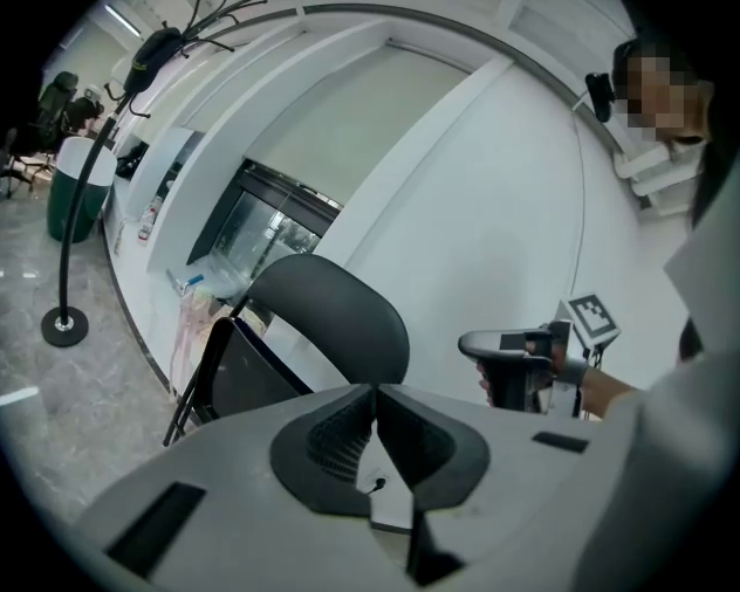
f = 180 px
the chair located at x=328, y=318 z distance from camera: 39cm
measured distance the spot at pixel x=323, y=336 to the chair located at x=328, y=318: 4cm
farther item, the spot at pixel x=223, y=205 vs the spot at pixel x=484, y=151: the spot at pixel x=223, y=205
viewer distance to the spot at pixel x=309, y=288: 41cm
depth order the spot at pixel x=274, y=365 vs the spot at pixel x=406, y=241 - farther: the spot at pixel x=406, y=241
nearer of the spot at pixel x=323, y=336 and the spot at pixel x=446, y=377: the spot at pixel x=323, y=336
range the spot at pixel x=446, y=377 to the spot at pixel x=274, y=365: 45cm
